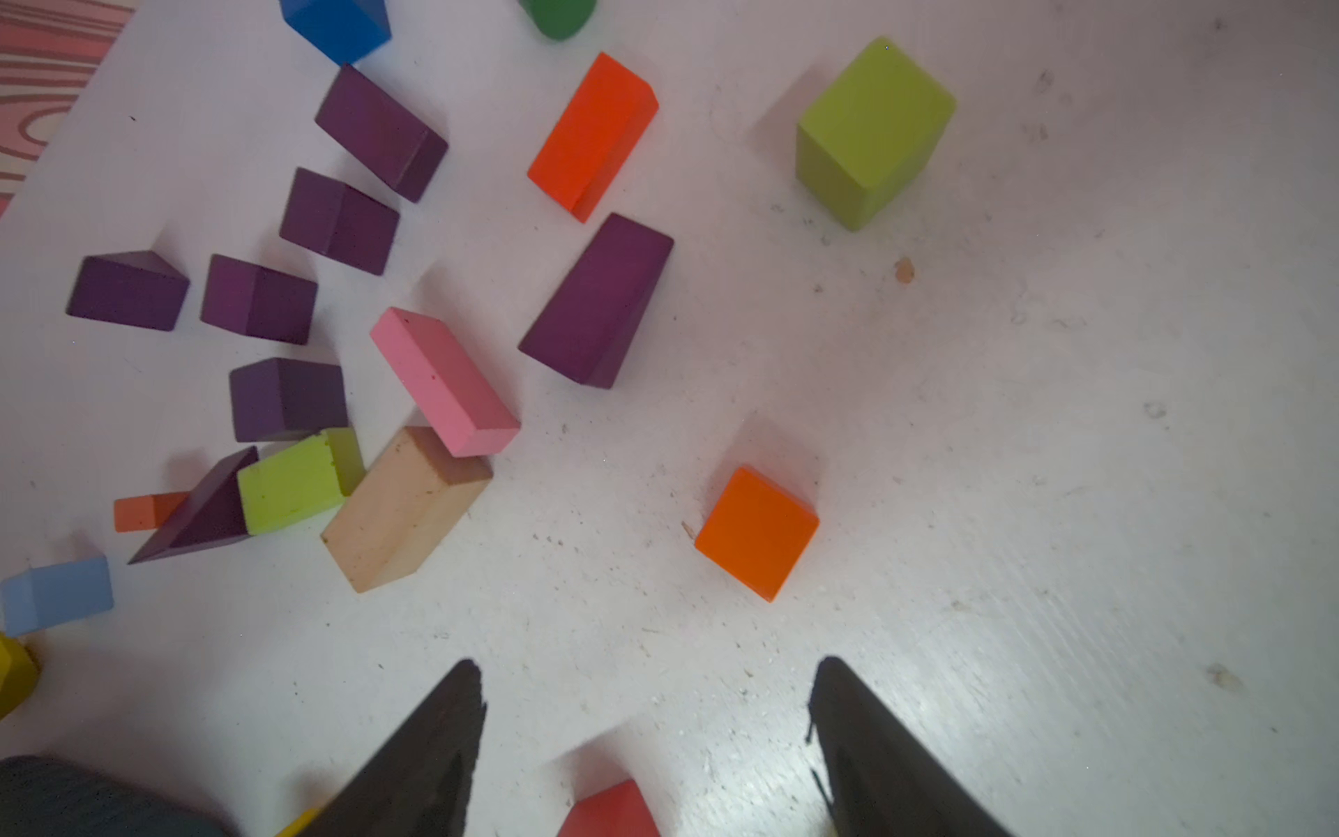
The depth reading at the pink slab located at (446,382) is 17.8 centimetres.
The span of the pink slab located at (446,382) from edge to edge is 2.9 centimetres.
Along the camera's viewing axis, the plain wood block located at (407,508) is 18.0 centimetres out.
